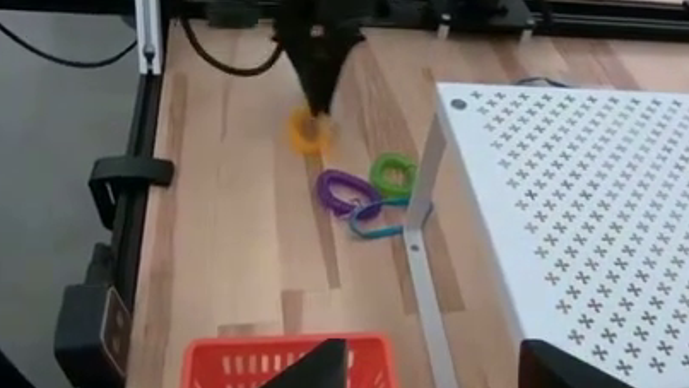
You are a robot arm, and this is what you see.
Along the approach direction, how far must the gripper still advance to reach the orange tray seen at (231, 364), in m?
~0.180m
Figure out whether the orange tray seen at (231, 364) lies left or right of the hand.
Left
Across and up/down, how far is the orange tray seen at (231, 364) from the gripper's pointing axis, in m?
Left 0.096m and down 0.108m
